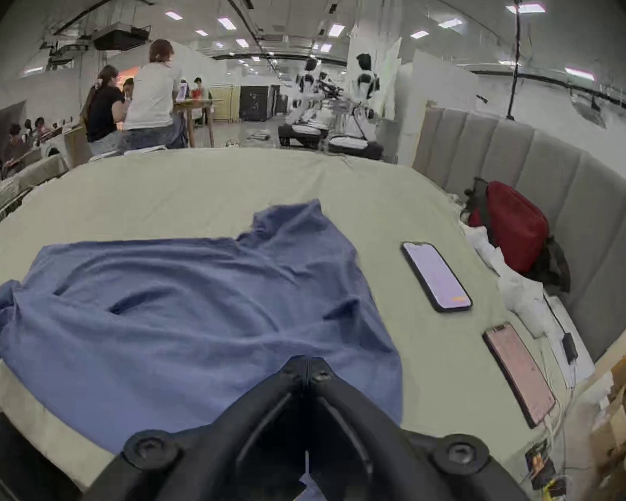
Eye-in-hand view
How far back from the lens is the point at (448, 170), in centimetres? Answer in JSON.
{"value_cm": 74.7}

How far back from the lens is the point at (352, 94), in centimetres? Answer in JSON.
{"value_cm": 229.3}

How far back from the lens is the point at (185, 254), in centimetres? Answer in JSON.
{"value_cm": 29.3}

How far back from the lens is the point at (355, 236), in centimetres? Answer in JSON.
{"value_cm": 40.6}

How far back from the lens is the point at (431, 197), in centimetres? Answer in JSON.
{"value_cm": 66.9}

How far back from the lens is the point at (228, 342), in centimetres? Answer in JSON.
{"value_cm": 19.2}

